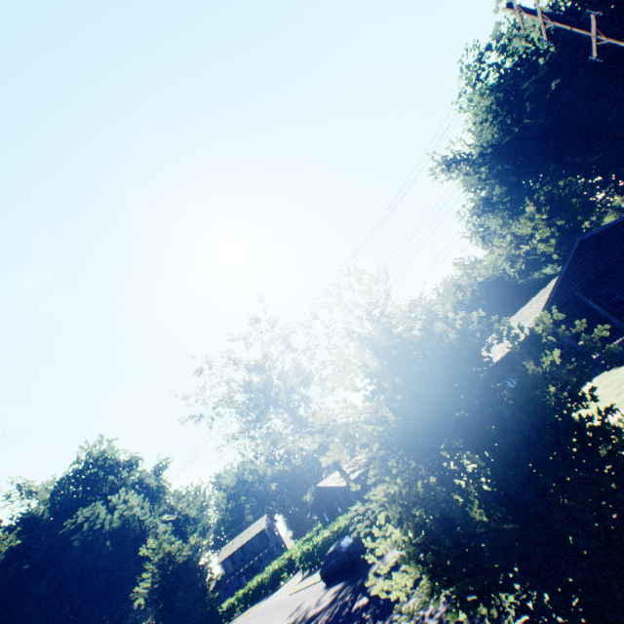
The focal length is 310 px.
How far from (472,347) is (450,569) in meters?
2.12

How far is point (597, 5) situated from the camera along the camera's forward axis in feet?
104

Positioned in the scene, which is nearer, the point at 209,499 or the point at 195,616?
the point at 195,616

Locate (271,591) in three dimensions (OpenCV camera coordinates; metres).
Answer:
(-5.37, 37.04, 41.38)

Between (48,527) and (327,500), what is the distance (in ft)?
113

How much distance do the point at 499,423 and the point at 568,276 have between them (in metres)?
22.4

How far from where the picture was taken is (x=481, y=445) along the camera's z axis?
296 cm

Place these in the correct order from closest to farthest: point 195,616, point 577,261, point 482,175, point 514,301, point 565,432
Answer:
point 565,432
point 195,616
point 577,261
point 482,175
point 514,301

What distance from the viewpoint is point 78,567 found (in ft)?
100

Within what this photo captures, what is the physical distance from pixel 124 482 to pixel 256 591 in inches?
942

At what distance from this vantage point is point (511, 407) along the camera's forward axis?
290 centimetres

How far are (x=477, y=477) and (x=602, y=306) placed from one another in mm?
27568

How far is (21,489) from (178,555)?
3429 cm

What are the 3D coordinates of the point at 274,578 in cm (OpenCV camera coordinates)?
(-492, 3494, 4088)

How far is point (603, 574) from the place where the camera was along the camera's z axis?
228 cm

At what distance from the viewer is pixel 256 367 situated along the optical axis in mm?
29625

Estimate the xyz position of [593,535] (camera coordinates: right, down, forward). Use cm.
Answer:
(222, 177, 246)

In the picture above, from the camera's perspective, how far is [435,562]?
2539 mm

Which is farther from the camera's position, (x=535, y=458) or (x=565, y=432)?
(x=565, y=432)

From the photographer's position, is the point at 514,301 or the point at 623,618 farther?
the point at 514,301

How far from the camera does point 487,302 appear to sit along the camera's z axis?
175 feet

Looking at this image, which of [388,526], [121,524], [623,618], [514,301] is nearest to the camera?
[623,618]

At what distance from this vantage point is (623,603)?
2238mm
